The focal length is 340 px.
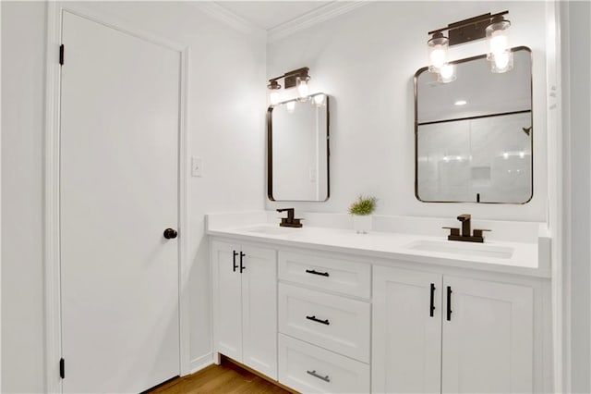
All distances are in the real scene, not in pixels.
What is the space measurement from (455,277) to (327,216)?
1.13 meters

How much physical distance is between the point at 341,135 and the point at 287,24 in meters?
0.97

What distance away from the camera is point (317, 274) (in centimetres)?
167

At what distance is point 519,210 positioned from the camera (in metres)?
1.67

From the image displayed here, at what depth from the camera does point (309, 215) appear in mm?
2422

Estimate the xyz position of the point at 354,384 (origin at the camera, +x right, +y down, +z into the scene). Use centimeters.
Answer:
(27, 87, 156)

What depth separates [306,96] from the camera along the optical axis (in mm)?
2416

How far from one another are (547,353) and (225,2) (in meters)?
2.49

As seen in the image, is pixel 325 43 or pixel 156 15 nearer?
pixel 156 15

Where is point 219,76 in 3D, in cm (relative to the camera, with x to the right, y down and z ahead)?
(-52, -83, 231)

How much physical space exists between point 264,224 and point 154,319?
972 millimetres

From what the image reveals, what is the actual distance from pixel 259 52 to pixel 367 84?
0.96 meters

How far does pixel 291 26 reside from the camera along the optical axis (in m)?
2.51

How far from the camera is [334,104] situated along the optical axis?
7.63 ft

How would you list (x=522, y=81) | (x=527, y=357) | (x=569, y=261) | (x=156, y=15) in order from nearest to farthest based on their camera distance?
(x=569, y=261) → (x=527, y=357) → (x=522, y=81) → (x=156, y=15)

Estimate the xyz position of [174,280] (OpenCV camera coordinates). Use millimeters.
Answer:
(-746, 514, 2064)

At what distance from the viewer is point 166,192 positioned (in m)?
2.02

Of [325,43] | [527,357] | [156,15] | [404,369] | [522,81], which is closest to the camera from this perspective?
[527,357]

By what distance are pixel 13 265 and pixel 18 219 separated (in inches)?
7.8

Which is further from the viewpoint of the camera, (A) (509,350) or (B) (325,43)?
(B) (325,43)

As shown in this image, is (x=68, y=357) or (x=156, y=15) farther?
(x=156, y=15)

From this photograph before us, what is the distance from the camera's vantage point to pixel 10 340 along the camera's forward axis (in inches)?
56.6

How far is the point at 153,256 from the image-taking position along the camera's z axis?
1966mm
